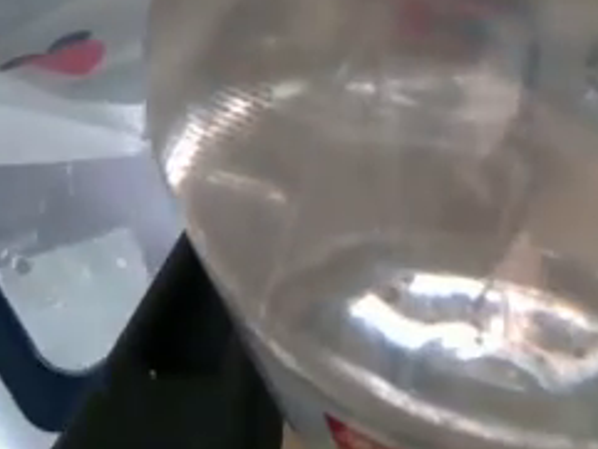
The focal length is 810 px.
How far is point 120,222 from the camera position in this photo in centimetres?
23.3

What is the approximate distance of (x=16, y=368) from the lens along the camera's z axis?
0.20m

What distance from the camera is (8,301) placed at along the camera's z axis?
0.20 metres

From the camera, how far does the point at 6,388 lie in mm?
197
